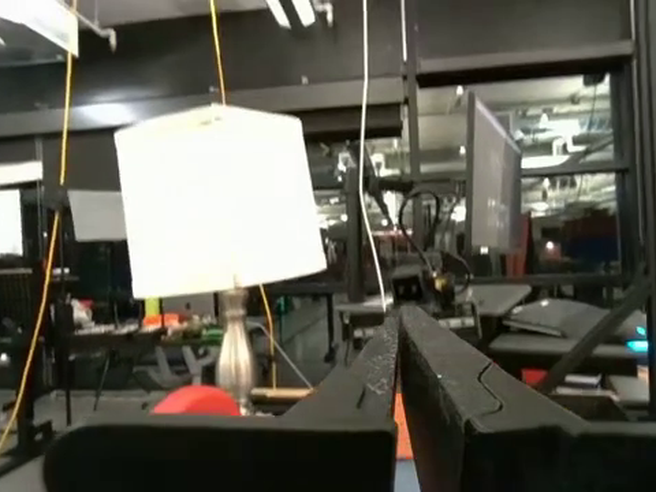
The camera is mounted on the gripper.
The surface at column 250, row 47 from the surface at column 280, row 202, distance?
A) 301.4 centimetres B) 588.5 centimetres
A
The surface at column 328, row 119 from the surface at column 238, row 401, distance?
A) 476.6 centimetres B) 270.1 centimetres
B
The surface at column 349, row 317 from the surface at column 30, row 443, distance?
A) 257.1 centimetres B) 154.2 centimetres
A
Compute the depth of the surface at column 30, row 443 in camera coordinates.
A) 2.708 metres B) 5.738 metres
A
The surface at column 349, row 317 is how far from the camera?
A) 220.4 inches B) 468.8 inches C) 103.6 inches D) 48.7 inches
D
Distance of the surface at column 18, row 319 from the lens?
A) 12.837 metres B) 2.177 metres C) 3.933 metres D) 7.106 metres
B
